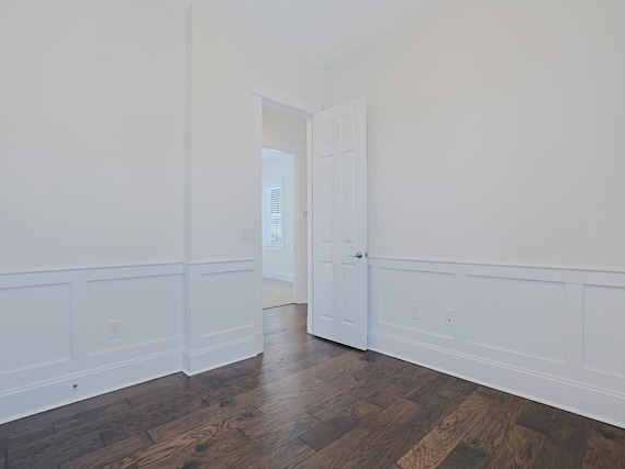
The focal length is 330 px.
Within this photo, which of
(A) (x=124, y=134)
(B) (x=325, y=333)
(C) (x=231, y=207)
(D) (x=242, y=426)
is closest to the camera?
(D) (x=242, y=426)

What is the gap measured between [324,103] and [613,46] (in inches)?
94.1

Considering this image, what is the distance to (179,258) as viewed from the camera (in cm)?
274

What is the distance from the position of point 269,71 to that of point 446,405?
3.14 metres

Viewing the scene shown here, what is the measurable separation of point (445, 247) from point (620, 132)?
1.27 meters

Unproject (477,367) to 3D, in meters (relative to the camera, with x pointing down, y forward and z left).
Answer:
(1.00, 2.48, -1.25)

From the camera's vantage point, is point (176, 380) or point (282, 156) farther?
point (282, 156)

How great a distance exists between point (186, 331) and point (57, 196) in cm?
133

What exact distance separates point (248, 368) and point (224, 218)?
128 centimetres

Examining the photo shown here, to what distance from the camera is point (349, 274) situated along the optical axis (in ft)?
10.6

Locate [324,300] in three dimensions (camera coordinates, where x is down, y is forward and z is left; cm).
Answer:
(70, 348, -13)

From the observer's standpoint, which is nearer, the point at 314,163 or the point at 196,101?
the point at 196,101

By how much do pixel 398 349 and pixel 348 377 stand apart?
25.3 inches

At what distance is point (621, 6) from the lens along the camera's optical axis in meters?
1.90

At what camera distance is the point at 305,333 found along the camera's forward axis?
3685mm

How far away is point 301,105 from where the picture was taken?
342 cm

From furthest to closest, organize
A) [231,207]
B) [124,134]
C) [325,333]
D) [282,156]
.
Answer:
[282,156]
[325,333]
[231,207]
[124,134]

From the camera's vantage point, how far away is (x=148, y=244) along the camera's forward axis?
8.45 ft

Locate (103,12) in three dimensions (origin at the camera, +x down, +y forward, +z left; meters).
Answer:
(-1.57, 2.34, 1.47)

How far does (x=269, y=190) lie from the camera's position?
831 cm

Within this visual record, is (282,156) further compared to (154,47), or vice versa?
(282,156)

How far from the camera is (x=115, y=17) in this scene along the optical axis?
240cm

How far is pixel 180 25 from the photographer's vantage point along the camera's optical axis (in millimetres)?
2710
